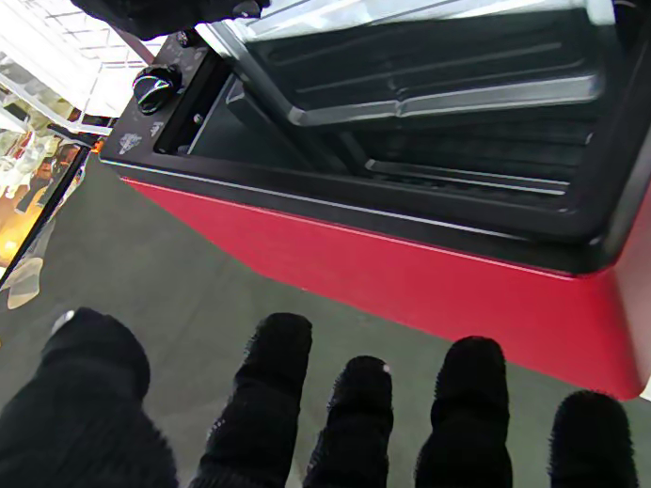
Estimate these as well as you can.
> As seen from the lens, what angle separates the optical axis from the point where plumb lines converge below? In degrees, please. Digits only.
76
